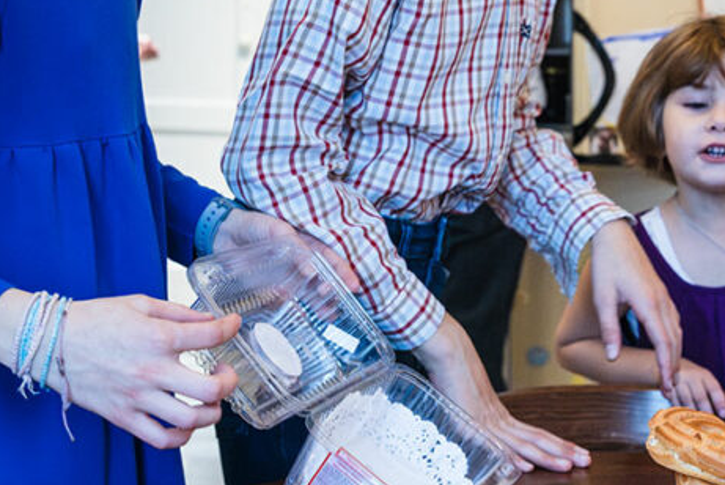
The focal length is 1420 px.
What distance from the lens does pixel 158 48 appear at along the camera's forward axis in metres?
5.61

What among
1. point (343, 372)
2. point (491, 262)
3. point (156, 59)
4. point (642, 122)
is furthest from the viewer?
point (156, 59)

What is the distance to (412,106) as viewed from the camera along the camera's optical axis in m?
1.34

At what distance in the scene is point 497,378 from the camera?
3.14 meters

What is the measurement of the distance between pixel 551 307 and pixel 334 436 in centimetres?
276

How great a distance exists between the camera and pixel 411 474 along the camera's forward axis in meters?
1.00

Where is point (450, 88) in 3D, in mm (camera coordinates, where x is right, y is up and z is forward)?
(85, 148, 1355)

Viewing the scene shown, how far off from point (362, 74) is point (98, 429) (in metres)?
0.42

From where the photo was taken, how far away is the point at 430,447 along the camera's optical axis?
101cm

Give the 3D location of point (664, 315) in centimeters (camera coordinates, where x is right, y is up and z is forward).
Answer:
(30, -7, 138)

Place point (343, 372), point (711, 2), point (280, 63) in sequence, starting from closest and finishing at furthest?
point (343, 372), point (280, 63), point (711, 2)

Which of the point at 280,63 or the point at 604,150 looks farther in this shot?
the point at 604,150

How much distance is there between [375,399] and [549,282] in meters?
2.71

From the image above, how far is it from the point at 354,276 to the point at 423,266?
27 centimetres

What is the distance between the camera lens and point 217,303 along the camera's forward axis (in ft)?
3.44

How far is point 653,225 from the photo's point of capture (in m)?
2.11

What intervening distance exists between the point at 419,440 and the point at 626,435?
0.59m

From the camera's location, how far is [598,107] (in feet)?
11.1

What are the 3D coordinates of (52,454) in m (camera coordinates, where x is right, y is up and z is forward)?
(-0.23, -0.16, 1.09)

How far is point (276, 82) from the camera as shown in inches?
49.8

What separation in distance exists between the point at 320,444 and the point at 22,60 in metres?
0.36

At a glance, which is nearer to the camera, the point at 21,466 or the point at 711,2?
the point at 21,466

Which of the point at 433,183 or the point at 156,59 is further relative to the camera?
the point at 156,59
